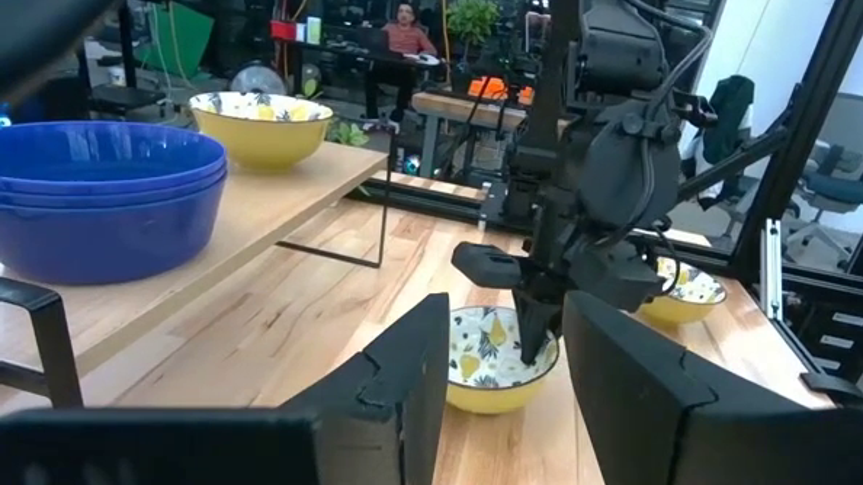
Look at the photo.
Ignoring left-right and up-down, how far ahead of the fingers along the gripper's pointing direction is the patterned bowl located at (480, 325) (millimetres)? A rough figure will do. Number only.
286
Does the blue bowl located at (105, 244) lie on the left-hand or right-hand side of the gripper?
left
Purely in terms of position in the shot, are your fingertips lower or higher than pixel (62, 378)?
higher
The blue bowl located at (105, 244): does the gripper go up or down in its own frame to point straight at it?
down
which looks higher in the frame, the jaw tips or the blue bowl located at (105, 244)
the blue bowl located at (105, 244)
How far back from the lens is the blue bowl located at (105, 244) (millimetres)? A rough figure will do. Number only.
227
